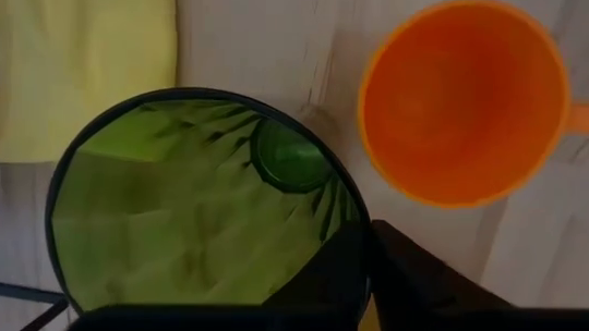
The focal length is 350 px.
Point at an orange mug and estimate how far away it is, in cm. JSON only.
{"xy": [468, 113], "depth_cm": 22.8}
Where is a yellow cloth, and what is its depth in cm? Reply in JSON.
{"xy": [82, 32], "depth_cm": 19.9}
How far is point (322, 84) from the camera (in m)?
0.231
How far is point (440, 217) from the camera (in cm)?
25.2
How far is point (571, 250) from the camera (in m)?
0.254
